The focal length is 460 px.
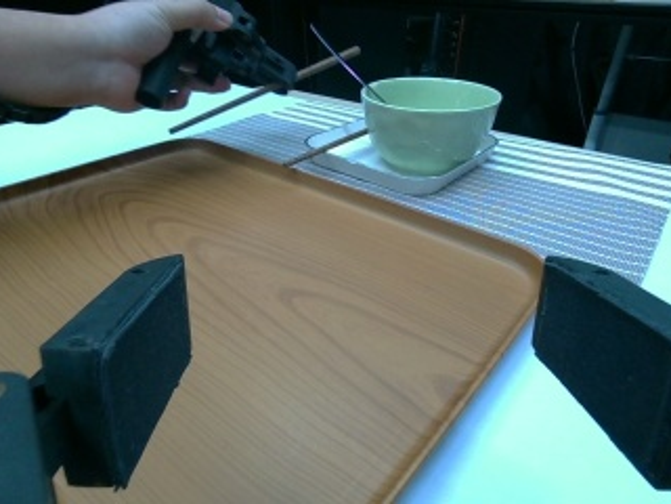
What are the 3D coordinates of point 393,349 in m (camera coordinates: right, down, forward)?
(0.028, 0.047, 0.221)

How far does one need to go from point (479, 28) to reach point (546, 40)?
0.768 ft

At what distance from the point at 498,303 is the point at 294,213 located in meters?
0.160

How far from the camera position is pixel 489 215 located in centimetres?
34.6

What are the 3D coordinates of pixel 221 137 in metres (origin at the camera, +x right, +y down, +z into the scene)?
(-0.128, -0.128, 0.506)

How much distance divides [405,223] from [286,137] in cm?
23.4

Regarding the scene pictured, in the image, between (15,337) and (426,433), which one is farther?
(15,337)

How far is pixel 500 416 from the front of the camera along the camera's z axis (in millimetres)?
192

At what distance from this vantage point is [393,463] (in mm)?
171

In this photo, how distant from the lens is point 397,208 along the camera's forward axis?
335 mm

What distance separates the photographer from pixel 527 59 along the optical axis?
1642 mm

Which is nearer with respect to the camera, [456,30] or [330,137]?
[330,137]

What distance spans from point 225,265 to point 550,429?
0.634 ft

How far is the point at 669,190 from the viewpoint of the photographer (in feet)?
1.269

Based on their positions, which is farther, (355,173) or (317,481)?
(355,173)

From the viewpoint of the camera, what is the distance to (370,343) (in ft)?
0.738

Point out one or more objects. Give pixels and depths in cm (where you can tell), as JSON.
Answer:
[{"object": "wooden tray", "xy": [225, 292], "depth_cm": 25.7}, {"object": "chopstick", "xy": [225, 103]}, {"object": "green bowl", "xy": [430, 120], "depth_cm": 35.5}]

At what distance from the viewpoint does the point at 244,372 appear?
20.7cm
